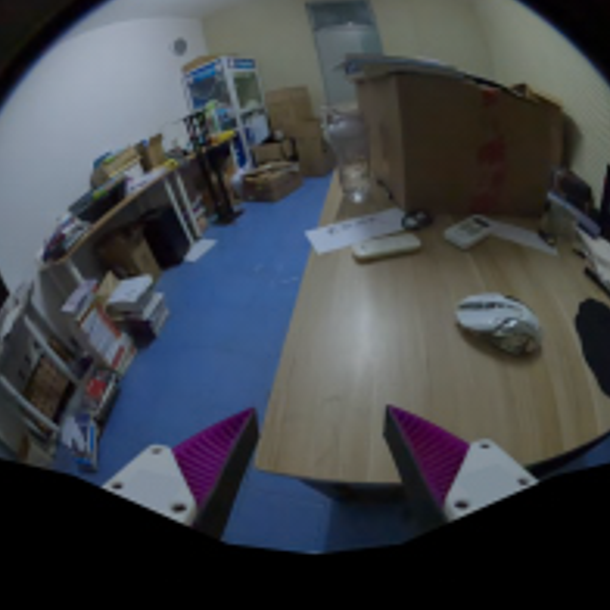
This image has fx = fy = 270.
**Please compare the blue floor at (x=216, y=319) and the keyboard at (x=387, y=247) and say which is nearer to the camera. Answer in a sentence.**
Comparing how far the blue floor at (x=216, y=319) and the keyboard at (x=387, y=247) are from the camera, the nearer is the keyboard.

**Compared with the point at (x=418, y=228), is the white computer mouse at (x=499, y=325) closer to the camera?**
yes

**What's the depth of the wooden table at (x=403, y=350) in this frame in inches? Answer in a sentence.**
The depth at the wooden table at (x=403, y=350) is 11.9in.

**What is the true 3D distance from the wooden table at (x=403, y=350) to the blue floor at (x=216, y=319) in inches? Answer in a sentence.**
The actual distance between the wooden table at (x=403, y=350) and the blue floor at (x=216, y=319) is close to 52.1in.

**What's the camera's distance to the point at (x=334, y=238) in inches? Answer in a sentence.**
The point at (x=334, y=238) sits 20.0in from the camera.

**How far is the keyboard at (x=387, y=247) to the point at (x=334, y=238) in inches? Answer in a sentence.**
The segment joining the keyboard at (x=387, y=247) and the point at (x=334, y=238) has a length of 4.5in.

